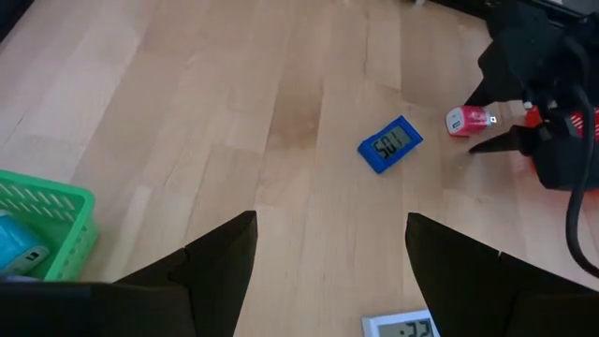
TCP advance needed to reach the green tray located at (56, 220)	9 centimeters.
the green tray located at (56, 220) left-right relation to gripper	Left.
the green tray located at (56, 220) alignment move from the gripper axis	Left by 18 centimeters, down by 5 centimeters.
